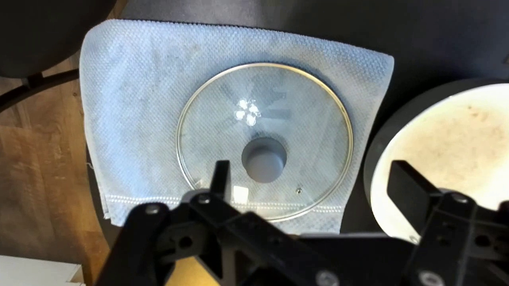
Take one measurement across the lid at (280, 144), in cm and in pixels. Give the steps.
Physical size ≈ 25.9 cm
Endpoints: (188, 101), (344, 174)
Size in the image = √((344 − 188)² + (174 − 101)²) = 172 px
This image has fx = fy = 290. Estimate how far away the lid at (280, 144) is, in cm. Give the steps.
Distance from the camera = focal length × physical size / size in the image = 290 × 25.9 / 172 = 43.7 cm
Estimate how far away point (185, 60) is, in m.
0.389
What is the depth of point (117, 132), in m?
0.433
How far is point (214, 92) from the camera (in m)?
0.406
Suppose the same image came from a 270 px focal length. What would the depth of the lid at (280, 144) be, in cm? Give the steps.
Distance from the camera = focal length × physical size / size in the image = 270 × 25.9 / 172 = 40.7 cm
